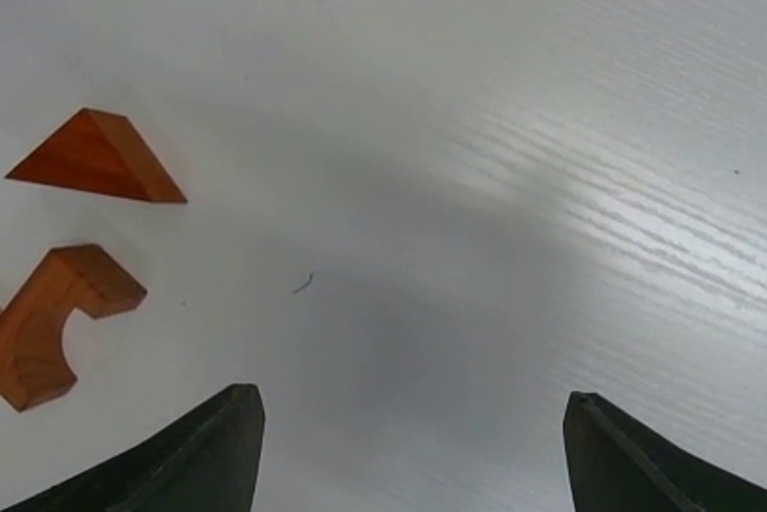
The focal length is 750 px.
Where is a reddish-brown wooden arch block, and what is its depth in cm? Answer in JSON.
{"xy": [17, 358], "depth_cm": 27.8}
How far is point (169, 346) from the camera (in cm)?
29.7
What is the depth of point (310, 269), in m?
0.28
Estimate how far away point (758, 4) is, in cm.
24.9
